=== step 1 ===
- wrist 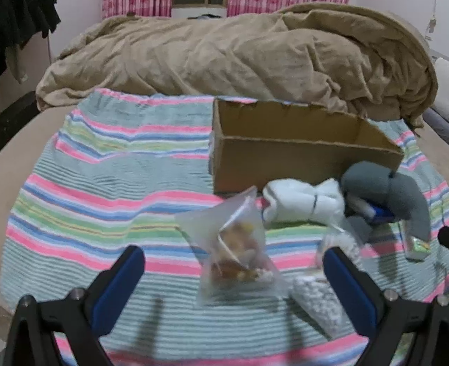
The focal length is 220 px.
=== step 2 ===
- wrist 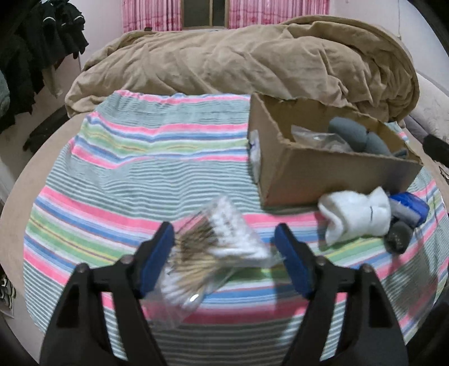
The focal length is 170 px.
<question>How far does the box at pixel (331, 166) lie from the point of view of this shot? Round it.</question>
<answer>Close to 4 in.</answer>
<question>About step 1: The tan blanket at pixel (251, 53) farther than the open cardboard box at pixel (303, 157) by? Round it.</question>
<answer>The tan blanket at pixel (251, 53) sits 8 in further back.</answer>
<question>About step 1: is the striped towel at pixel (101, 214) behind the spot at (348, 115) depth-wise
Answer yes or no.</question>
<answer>no</answer>
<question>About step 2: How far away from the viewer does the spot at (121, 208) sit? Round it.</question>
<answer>Looks like 6 in.</answer>
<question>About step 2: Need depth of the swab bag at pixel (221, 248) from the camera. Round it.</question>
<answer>Looks like 4 in.</answer>
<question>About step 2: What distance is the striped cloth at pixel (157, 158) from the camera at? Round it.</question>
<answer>It's about 8 in away.</answer>
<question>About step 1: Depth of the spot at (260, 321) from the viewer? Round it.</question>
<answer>It's 6 in away.</answer>
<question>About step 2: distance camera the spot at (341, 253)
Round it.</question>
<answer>Maybe 4 in.</answer>
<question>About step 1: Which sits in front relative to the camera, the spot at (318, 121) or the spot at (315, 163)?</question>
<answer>The spot at (315, 163) sits closer.</answer>
